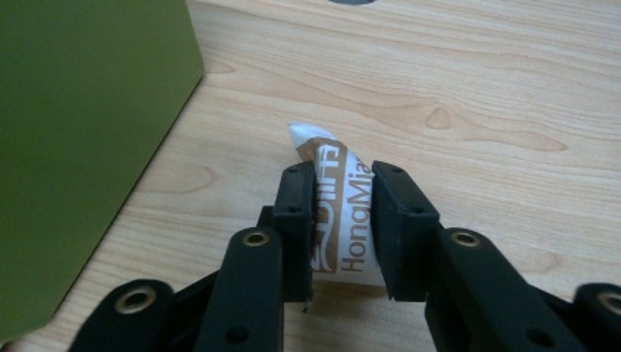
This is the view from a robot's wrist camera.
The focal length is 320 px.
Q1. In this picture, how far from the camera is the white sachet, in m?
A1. 0.096

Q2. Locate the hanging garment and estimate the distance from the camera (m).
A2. not in frame

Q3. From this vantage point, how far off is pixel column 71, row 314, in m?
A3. 0.101

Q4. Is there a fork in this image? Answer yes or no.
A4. no

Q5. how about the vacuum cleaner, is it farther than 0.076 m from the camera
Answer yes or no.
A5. not in view

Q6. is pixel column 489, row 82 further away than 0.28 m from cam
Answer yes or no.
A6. no

